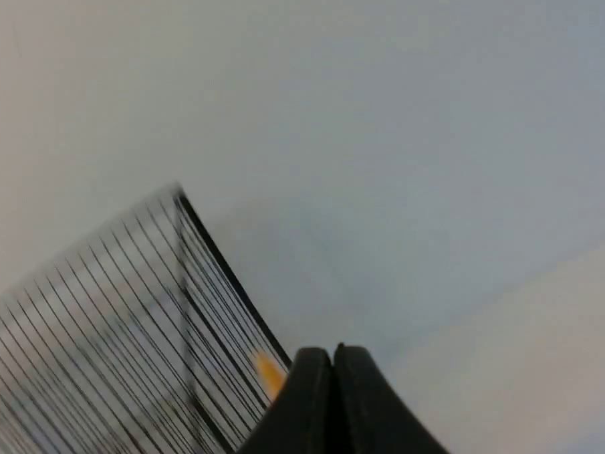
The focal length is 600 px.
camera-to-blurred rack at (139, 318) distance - 56 centimeters.
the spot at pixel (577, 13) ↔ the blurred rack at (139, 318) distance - 46 centimeters.
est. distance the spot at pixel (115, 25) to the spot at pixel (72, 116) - 8 centimeters.
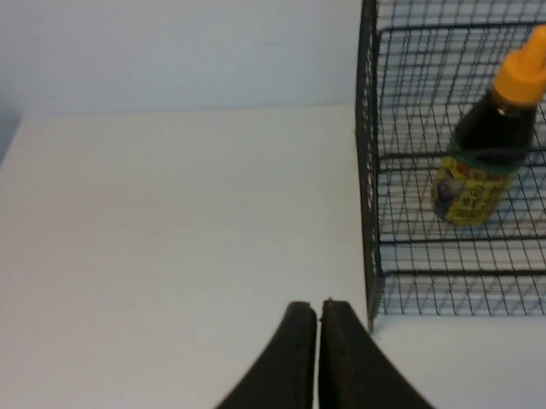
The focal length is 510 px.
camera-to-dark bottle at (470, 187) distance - 37 centimeters.
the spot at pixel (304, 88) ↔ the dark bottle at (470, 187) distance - 23 centimeters.
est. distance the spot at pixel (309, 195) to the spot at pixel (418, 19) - 19 centimeters.
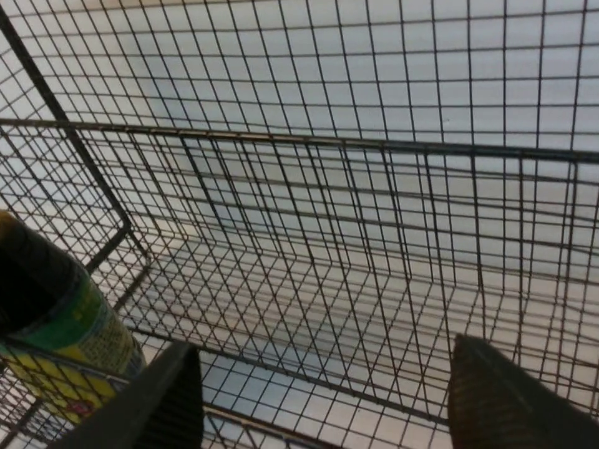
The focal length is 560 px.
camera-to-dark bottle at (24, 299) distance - 22 centimeters.
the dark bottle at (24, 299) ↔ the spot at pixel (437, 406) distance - 23 centimeters.
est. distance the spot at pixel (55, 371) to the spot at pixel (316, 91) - 23 centimeters.
